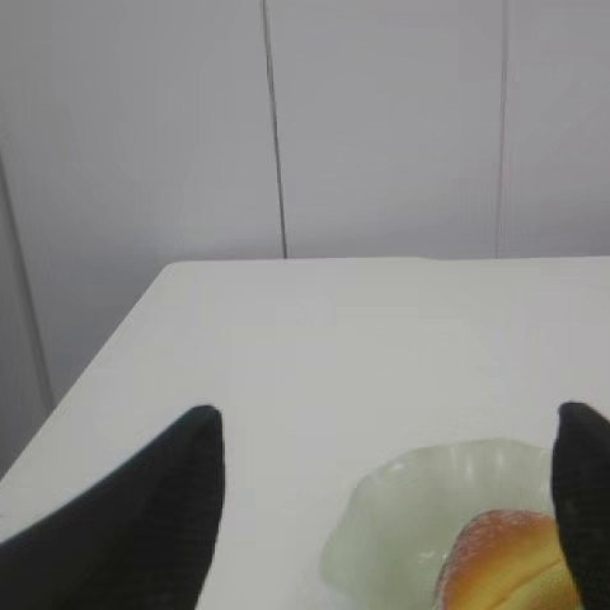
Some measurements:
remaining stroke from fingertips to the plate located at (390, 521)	22cm
